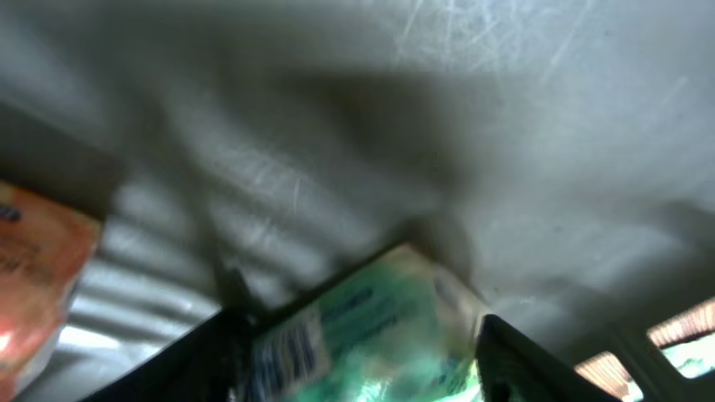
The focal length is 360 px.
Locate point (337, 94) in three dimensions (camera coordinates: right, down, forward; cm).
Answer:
(-0.4, -1.8, 6.2)

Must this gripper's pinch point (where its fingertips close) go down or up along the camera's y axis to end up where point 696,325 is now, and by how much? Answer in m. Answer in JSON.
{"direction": "down", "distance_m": 0.043}

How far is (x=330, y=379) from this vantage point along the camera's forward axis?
0.074 metres

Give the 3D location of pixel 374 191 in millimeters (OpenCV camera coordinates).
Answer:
(3, -2, 76)

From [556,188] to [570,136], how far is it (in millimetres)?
14

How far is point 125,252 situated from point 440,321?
68 mm

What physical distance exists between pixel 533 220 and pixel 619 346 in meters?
0.050

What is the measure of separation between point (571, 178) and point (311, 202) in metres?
0.059

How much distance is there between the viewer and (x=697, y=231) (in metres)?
0.096

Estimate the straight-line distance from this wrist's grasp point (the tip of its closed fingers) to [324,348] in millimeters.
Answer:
19

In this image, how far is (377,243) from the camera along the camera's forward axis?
87 mm

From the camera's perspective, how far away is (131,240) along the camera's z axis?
75 millimetres

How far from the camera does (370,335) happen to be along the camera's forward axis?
2.88 inches

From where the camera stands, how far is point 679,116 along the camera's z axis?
75mm

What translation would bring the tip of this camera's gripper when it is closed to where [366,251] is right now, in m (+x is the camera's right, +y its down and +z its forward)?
(0.003, -0.022, -0.008)

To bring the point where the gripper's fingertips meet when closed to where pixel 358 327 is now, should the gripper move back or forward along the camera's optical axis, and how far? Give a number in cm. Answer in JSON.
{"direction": "back", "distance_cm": 2.0}

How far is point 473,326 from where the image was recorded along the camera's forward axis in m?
0.087

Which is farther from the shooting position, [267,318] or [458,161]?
[267,318]

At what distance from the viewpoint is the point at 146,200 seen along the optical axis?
69mm

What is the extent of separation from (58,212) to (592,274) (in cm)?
13.0

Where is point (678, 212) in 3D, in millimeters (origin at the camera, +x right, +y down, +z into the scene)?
(83, 3, 93)

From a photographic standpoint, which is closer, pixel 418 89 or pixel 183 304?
pixel 418 89

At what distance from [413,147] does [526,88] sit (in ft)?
0.075

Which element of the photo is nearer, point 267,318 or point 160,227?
point 160,227

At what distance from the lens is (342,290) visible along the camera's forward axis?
8.5 cm
